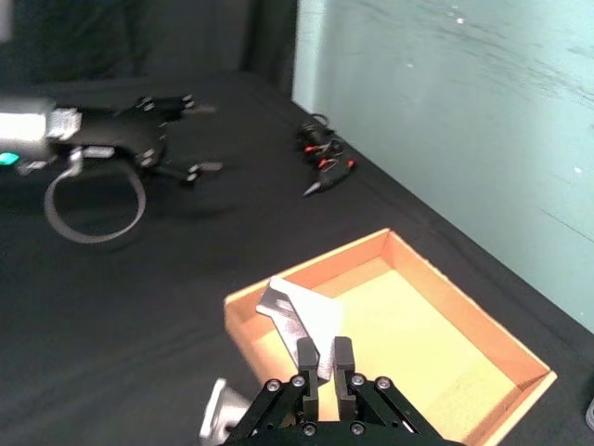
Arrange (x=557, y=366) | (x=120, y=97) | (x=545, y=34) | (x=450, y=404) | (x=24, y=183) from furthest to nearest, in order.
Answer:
1. (x=120, y=97)
2. (x=545, y=34)
3. (x=24, y=183)
4. (x=557, y=366)
5. (x=450, y=404)

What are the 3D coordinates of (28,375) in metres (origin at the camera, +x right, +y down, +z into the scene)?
(-0.205, 0.116, 0.277)

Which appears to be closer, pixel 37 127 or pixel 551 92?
pixel 37 127

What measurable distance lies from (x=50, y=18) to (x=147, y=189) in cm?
50.4

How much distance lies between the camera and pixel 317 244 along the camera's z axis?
17.05 inches

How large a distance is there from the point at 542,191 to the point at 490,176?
3.90 inches

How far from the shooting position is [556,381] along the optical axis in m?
0.339

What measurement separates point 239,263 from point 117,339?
0.137 meters

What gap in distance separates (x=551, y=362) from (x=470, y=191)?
47.4cm

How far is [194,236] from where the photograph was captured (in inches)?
16.29

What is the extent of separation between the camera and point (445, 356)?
341 mm

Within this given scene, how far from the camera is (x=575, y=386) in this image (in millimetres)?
338

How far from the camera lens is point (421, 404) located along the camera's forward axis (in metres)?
0.302

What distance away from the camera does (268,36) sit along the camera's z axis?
36.21 inches

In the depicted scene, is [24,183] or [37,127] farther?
[24,183]

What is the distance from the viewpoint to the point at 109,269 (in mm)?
361

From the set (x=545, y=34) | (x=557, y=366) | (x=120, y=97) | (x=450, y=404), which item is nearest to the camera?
(x=450, y=404)

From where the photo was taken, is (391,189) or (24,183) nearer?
(24,183)

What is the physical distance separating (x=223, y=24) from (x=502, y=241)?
76.4cm

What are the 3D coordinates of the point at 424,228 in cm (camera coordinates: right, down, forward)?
(16.9, 0.6, 48.1)

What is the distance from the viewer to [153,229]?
413mm

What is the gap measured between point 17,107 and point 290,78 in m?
0.802

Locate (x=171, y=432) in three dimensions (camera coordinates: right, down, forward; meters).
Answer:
(-0.091, 0.151, 0.262)
